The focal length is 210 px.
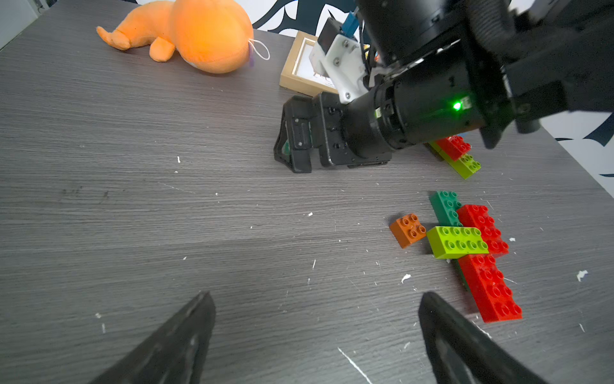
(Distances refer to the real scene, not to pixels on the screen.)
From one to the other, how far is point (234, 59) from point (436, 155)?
38.5cm

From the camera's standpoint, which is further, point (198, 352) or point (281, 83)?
point (281, 83)

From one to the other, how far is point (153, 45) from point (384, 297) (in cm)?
48.1

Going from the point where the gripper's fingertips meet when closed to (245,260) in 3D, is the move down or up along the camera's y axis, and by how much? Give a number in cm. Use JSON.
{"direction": "down", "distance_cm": 2.4}

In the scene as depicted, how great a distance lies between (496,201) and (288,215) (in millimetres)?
366

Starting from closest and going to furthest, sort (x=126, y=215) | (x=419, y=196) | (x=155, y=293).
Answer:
1. (x=155, y=293)
2. (x=126, y=215)
3. (x=419, y=196)

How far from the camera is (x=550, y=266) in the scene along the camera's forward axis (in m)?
0.320

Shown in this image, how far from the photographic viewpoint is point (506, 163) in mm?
447

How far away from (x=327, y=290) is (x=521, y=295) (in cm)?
26.4

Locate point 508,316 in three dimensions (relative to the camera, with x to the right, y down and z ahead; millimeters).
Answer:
(202, 127, 220)

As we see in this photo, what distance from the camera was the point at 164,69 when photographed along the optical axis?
13.78 inches

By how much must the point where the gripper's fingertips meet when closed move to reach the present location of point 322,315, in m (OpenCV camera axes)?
(0.010, 0.071, 0.117)

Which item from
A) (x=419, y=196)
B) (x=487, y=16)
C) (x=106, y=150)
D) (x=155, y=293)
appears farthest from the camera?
(x=419, y=196)

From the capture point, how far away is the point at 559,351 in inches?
9.87

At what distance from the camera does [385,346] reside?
0.211 meters

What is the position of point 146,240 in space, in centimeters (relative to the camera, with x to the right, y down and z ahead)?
(-16.3, 5.1, 21.0)

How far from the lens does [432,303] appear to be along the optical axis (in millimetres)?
83

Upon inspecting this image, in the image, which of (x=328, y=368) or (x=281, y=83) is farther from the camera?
(x=281, y=83)

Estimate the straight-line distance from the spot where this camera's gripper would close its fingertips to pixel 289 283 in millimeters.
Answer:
135

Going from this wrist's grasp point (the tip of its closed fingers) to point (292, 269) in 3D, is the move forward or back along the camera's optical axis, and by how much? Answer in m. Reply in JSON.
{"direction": "forward", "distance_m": 0.133}

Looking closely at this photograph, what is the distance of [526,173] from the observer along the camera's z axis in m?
0.443

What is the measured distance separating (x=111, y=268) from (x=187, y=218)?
70 mm

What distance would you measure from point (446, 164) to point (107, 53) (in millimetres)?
597

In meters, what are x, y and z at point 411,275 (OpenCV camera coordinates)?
(0.120, 0.103, 0.260)

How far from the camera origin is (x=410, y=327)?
0.742 ft

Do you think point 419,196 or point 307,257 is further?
point 419,196

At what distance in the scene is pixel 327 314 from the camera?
0.214 metres
